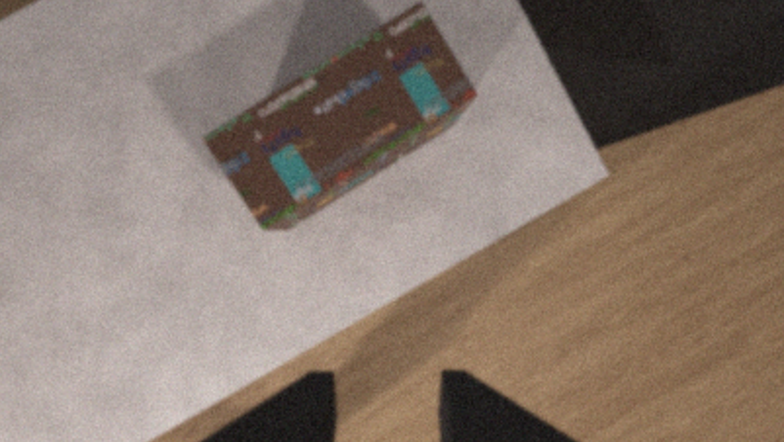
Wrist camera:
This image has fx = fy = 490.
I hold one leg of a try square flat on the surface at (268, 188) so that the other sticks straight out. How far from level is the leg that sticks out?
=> Approximately 90 deg.
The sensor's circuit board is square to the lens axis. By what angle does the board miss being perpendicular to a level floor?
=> Approximately 88 deg.
